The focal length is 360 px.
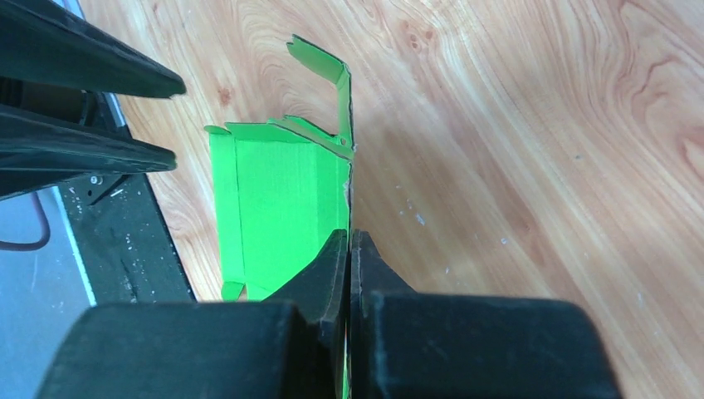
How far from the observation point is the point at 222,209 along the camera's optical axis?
28.4 cm

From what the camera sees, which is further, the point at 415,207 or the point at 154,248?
the point at 154,248

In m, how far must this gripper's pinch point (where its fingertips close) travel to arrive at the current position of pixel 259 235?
0.140

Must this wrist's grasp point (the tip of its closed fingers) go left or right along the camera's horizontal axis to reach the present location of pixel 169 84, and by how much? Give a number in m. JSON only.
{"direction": "left", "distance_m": 0.058}

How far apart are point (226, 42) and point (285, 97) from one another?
8.2cm

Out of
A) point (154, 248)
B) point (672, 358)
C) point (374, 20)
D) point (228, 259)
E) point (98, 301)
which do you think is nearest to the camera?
point (672, 358)

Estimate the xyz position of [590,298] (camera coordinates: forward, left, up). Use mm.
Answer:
(203, -140, -58)

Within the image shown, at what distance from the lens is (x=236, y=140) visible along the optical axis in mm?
263

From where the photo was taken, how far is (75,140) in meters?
0.103

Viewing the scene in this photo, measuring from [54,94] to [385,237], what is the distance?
0.336 m

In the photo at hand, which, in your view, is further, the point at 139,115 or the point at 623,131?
the point at 139,115

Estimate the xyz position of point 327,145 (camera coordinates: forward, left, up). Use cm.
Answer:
(21.6, 1.3, 3.2)

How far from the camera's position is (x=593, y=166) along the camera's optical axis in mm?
204

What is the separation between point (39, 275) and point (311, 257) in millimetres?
360

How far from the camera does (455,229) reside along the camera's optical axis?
233mm

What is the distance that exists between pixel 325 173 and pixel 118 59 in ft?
0.435

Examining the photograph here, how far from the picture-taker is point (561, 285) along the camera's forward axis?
0.686 feet

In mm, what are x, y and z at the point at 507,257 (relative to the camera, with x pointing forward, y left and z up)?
(221, -99, -37)

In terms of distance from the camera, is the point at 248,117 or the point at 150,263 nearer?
the point at 248,117

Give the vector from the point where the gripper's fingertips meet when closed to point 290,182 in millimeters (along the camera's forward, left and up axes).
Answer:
(99, 34, 28)

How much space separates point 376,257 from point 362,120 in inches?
6.57

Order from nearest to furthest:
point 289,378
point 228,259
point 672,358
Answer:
point 289,378, point 672,358, point 228,259

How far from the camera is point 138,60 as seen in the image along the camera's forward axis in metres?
0.116

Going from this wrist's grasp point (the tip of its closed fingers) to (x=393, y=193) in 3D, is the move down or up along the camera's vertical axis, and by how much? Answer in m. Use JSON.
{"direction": "up", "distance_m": 0.021}

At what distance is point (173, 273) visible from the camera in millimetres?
326

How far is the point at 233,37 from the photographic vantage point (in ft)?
1.004

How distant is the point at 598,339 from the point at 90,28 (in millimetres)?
143
